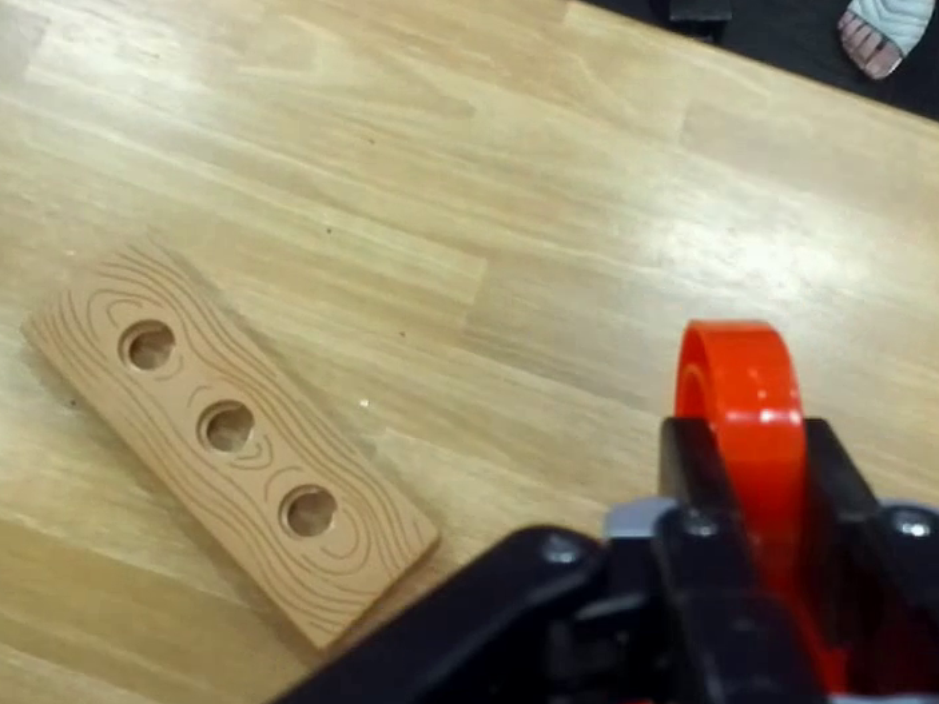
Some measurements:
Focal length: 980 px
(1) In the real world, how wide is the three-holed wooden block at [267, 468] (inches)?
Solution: About 1.5in.
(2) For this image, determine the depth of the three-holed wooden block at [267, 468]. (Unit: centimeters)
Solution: About 23.4cm.
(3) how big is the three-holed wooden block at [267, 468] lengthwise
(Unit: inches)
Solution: About 4.3in.
